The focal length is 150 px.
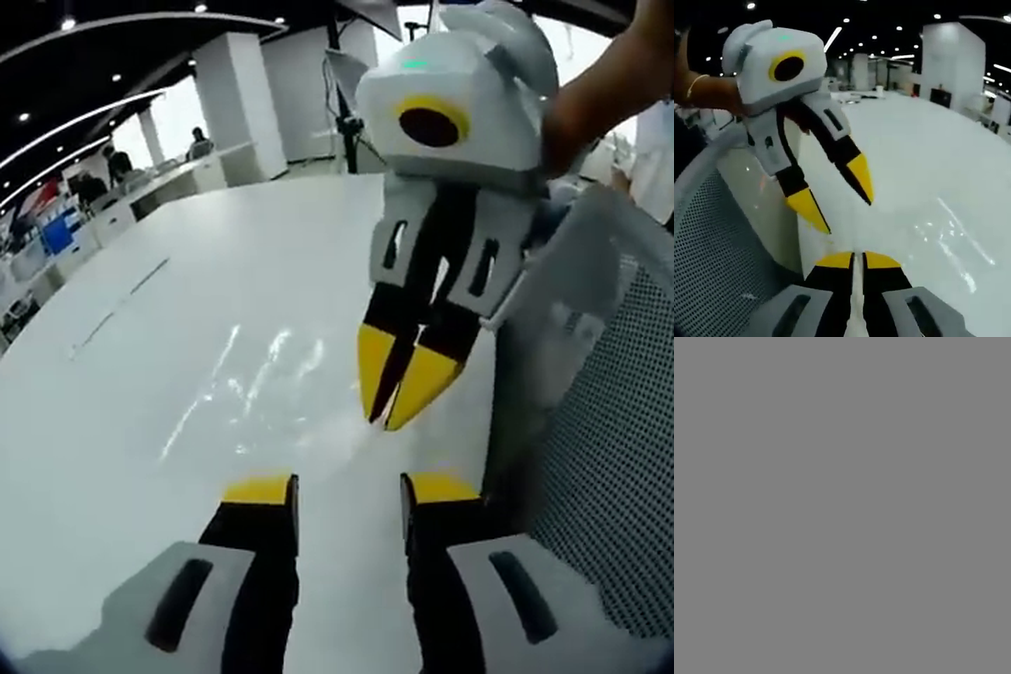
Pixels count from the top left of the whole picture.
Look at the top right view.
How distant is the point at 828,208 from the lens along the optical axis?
22.3cm

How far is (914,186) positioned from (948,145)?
0.24m

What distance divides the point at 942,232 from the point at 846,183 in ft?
0.59

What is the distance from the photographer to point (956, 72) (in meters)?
1.31

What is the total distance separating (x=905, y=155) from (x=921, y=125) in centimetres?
23.7

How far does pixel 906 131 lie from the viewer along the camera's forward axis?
41.9 cm

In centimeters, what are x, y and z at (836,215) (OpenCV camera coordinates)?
(-0.9, 6.9, 21.1)

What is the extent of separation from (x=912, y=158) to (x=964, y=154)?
0.19 meters

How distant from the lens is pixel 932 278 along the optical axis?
0.12 m

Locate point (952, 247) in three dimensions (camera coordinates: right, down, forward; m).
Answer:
(0.153, 0.111, 0.144)

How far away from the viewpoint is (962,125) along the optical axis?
0.51m

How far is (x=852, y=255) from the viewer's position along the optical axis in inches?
3.67

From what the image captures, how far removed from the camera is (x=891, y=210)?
0.685 feet

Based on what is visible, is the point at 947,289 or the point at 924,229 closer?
the point at 947,289

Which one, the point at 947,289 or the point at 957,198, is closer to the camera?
the point at 947,289

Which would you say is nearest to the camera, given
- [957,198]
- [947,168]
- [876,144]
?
[957,198]

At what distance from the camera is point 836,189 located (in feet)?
0.83
